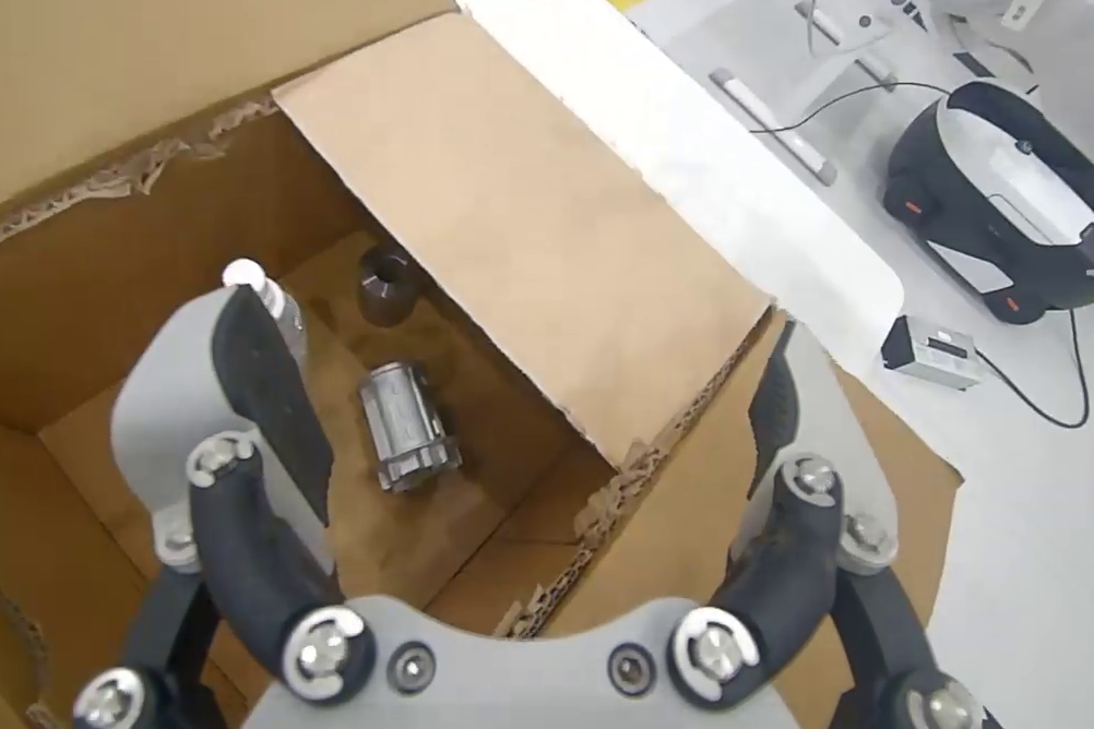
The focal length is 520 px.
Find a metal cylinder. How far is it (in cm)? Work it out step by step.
Location: (415, 446)
Edges: (373, 437), (436, 411)
Span in the image = √((436 - 373)² + (437 - 411)²) = 68 px
Physical span ≈ 3.7 cm
Distance from the camera = focal length × physical span / span in the image = 520 × 3.7 / 68 = 28.3 cm
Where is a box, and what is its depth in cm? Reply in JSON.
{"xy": [75, 110], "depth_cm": 19.2}
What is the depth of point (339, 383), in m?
0.33
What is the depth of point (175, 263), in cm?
26.5
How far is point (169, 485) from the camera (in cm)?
7.8
